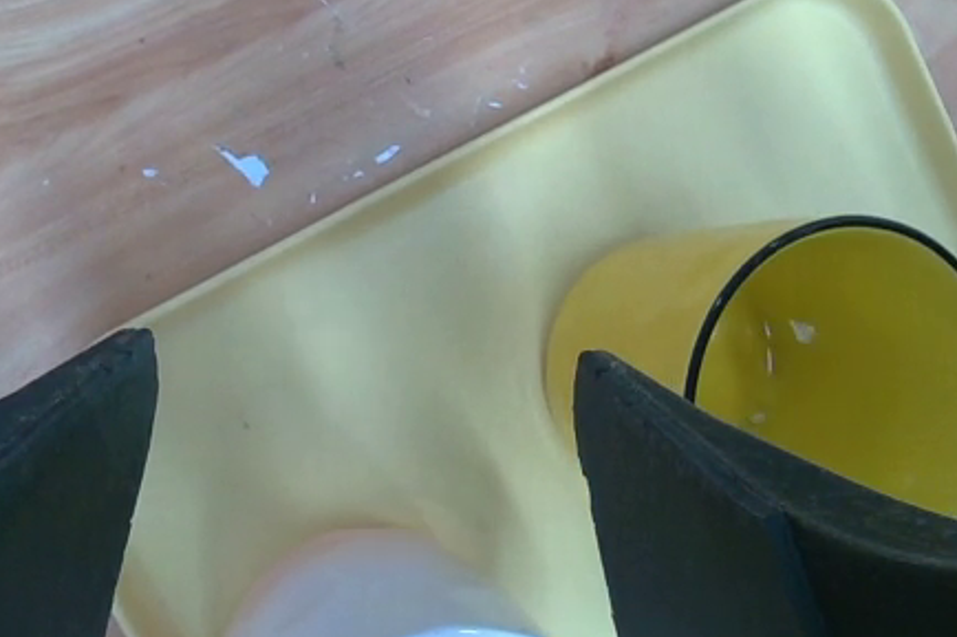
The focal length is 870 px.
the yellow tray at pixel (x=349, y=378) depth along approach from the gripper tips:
2.1 inches.
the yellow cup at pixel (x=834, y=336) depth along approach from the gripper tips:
2.5 inches.
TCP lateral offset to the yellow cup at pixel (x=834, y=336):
5.4 inches right.
